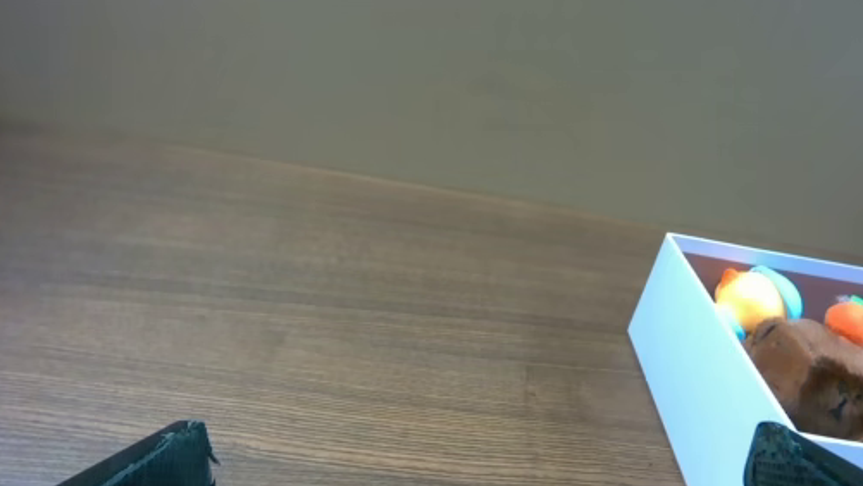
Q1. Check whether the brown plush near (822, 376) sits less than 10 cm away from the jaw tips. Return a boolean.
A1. False

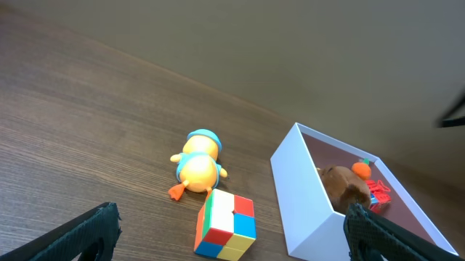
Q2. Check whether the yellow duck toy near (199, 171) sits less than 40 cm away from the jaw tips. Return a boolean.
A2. True

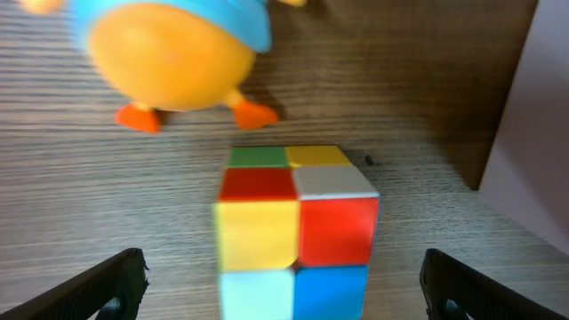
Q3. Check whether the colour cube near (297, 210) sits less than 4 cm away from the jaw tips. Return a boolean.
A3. True

